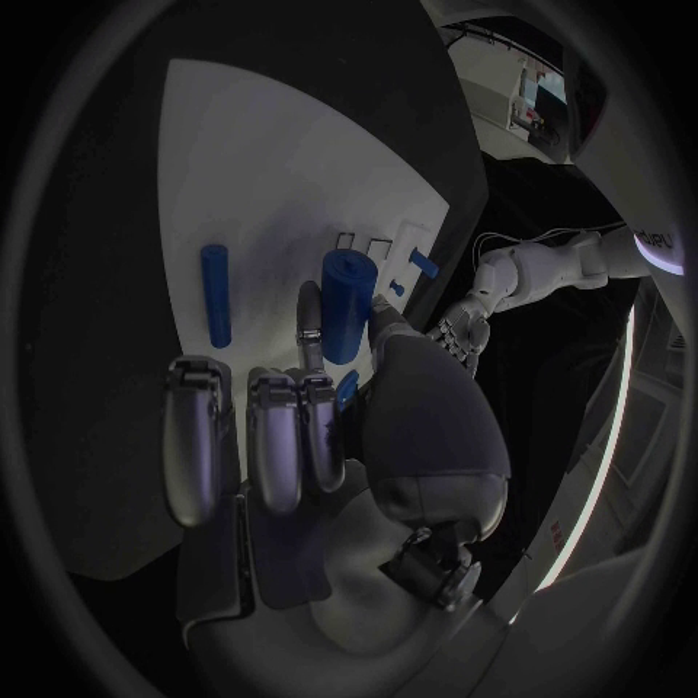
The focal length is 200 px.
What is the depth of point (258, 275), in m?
0.120
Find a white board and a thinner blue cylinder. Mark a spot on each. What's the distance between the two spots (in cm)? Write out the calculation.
White board: pixel (255, 166), depth ≈ 8.0 cm
Thinner blue cylinder: pixel (214, 258), depth ≈ 7.9 cm
Gap across the image ≈ 4.5 cm
Depth gap = 8.0 − 7.9 = 0.1 cm
Total distance = √(gap across the image² + depth gap²) = √(4.5² + 0.1²) = 4.5 cm
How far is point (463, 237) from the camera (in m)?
0.491
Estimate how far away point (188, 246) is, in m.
0.077
